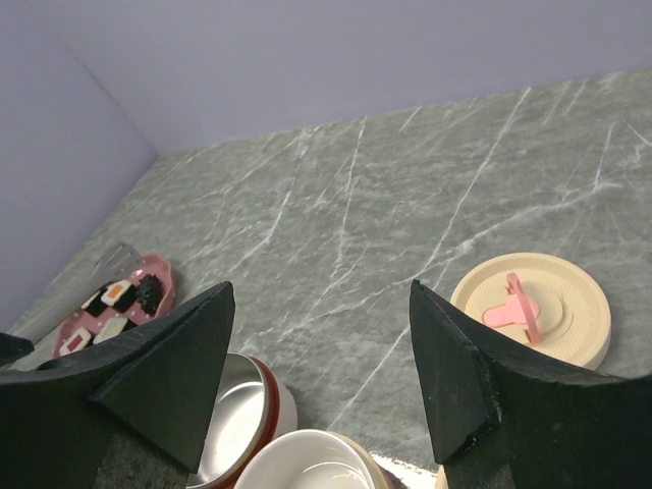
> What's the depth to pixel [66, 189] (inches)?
around 31.0 inches
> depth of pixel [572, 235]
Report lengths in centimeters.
around 35.9 centimeters
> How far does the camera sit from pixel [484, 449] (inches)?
around 2.9 inches
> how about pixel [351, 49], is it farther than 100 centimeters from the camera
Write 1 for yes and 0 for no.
0
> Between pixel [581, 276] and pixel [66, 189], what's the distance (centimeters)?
around 87.6 centimeters
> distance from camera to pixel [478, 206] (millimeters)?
around 428 millimeters
